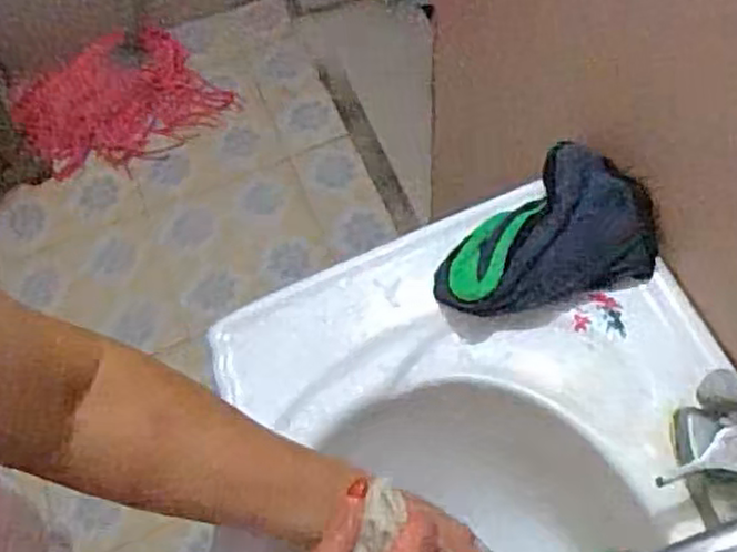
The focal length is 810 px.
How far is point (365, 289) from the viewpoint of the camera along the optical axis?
2.027 feet

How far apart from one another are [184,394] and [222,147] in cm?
124.1

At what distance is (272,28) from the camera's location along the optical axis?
171.3 cm

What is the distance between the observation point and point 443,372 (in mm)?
593

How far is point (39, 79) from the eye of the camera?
5.345 feet

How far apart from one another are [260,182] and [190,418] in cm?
120.4

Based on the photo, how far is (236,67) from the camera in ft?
5.562

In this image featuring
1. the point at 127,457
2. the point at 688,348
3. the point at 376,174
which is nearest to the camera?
the point at 127,457

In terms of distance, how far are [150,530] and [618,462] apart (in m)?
0.955

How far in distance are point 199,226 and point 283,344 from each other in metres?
1.032

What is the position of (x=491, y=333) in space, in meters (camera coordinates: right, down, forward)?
(0.092, 0.043, 0.601)

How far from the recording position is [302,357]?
0.607 m

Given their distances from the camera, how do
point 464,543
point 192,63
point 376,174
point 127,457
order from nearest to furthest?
point 127,457 → point 464,543 → point 376,174 → point 192,63

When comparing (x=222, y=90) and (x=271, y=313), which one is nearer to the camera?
(x=271, y=313)

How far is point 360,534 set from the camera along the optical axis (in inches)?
17.88

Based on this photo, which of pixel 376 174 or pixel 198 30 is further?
pixel 198 30

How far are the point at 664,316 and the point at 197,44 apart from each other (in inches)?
53.67

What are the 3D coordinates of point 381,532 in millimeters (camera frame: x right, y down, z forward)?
(7, 141, 444)

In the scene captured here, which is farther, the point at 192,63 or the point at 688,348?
the point at 192,63

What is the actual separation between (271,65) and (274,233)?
37.2cm

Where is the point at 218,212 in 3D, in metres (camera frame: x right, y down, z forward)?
(-0.297, -0.126, 1.608)

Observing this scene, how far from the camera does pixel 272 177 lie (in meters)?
1.636

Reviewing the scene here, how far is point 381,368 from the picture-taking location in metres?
0.598
